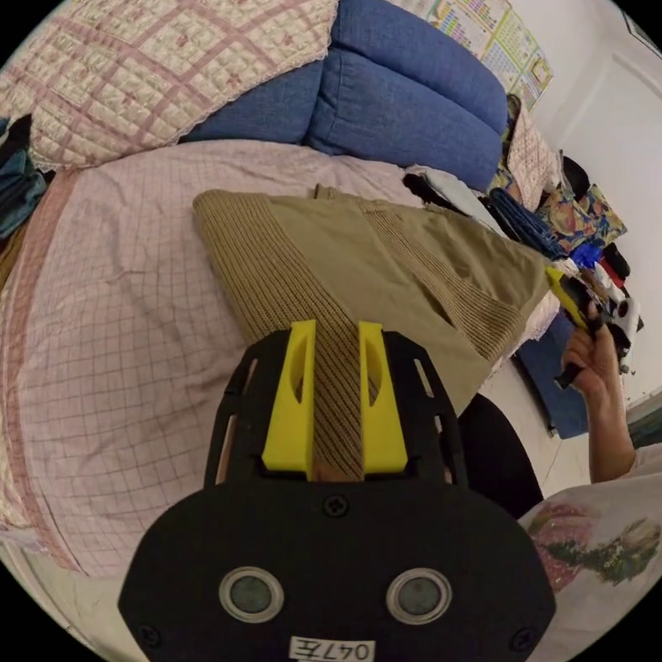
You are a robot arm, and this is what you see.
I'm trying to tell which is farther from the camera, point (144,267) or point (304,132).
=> Point (304,132).
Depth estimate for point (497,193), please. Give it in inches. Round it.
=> Roughly 46 inches.
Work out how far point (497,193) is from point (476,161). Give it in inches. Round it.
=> Roughly 12 inches.
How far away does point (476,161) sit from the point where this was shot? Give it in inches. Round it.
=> Roughly 48 inches.
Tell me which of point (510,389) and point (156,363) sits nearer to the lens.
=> Point (156,363).
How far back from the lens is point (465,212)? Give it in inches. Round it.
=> Roughly 35 inches.
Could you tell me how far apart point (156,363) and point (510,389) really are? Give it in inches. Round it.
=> Roughly 100 inches.
